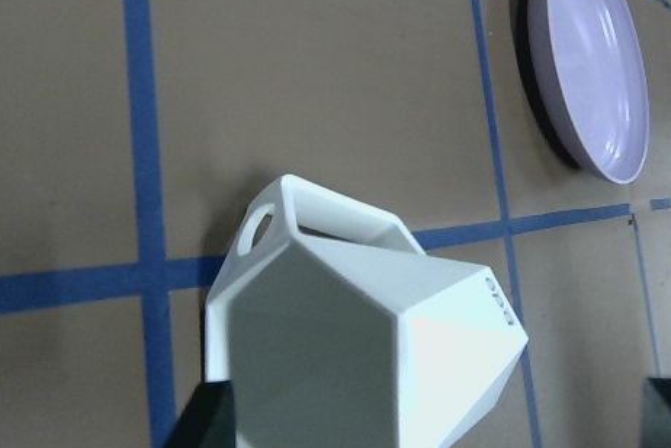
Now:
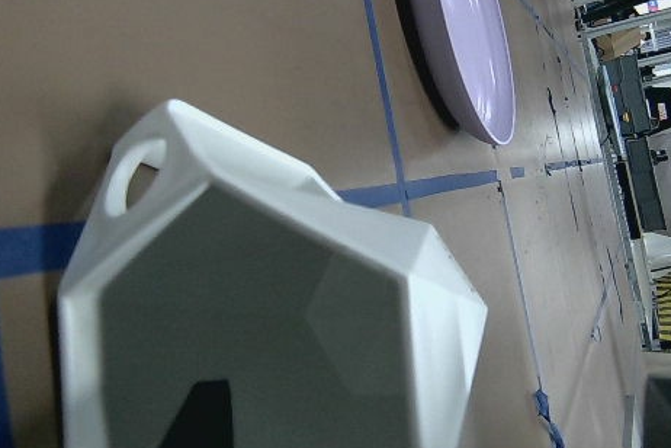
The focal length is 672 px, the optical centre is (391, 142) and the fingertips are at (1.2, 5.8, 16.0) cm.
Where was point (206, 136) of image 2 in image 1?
[305, 201]
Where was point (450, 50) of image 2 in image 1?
[563, 102]
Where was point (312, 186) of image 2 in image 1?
[395, 234]
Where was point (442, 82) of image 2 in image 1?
[558, 128]
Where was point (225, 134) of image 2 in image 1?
[323, 197]
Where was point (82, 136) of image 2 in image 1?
[229, 198]
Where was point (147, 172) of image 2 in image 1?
[269, 223]
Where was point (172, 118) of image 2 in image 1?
[281, 190]
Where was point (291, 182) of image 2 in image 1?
[372, 233]
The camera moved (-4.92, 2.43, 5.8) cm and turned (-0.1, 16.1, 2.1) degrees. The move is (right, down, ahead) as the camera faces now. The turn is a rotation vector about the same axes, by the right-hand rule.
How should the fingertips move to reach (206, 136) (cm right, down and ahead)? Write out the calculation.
In image 1: (305, 201)
Lens distortion: small
Corrected for the turn = (305, 201) rotated by (0.1, -16.1, -2.1) degrees = (103, 212)
Shift in x = 103 - 206 = -103 px
Pixels from centre = 103 - 391 = -288 px
Depth = (focal length × move right - pixels from centre × move ahead) / shift = (672 × (-4.92) - (-288) × 5.8) / (-103) = (-3306.24 - (-1670.4)) / (-103) = -1635.84 / (-103) = 15.9 cm
Right of the camera = (x - centre x) × depth / focal length = (206 - 391) × 15.9 / 672 = -4.4 cm
Down from the camera = (y - centre y) × depth / focal length = (136 - 142) × 15.9 / 672 = -0.1 cm
From the fingertips = (right, down, depth) - fingertips = (-4.4, -0.1, 15.9) - (1.2, 5.8, 16.0) = (-5.6, -5.9, -0.1) cm
Between the fingers? no
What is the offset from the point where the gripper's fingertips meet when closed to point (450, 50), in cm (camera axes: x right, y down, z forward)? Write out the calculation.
In image 1: (563, 102)
Lens distortion: small
Corrected for the turn = (563, 102) rotated by (0.1, -16.1, -2.1) degrees = (369, 99)
Shift in x = 369 - 450 = -81 px
Pixels from centre = 369 - 391 = -22 px
Depth = (focal length × move right - pixels from centre × move ahead) / shift = (672 × (-4.92) - (-22) × 5.8) / (-81) = (-3306.24 - (-127.6)) / (-81) = -3178.64 / (-81) = 39.2 cm
Right of the camera = (x - centre x) × depth / focal length = (450 - 391) × 39.2 / 672 = 3.4 cm
Down from the camera = (y - centre y) × depth / focal length = (50 - 142) × 39.2 / 672 = -5.4 cm
From the fingertips = (right, down, depth) - fingertips = (3.4, -5.4, 39.2) - (1.2, 5.8, 16.0) = (2.2, -11.2, 23.2) cm
Between the fingers? no
